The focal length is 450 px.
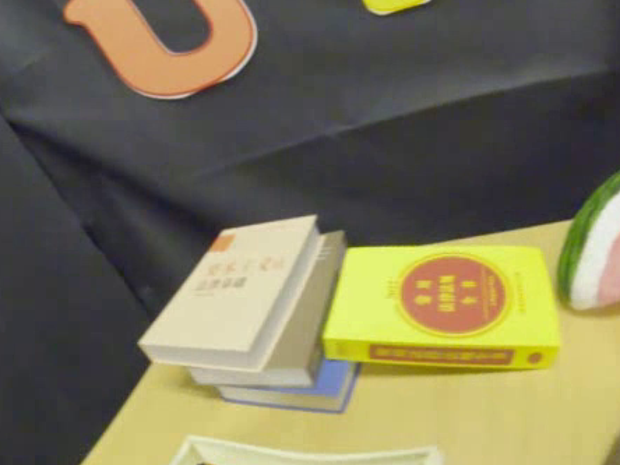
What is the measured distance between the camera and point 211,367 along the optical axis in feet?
1.594

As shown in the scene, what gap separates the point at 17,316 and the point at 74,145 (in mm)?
427

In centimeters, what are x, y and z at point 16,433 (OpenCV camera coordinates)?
(-55.6, 48.1, 68.2)

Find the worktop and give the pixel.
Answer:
[511, 433]

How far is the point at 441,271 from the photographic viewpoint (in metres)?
0.539

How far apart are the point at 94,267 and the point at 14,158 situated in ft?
1.105

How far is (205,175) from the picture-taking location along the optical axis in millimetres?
829

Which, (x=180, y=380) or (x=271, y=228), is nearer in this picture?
(x=180, y=380)

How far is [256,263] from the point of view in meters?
0.597

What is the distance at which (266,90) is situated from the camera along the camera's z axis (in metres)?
0.739

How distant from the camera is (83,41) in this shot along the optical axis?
0.722 m

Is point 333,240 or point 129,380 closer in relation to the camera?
point 333,240

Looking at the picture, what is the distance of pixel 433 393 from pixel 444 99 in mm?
493

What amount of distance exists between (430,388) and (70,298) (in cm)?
76.5

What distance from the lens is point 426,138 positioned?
2.399ft

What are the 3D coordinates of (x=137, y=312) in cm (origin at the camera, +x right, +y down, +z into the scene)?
(-39.9, 21.5, 98.3)

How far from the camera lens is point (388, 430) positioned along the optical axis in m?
0.428

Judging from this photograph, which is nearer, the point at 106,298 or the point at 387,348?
the point at 387,348
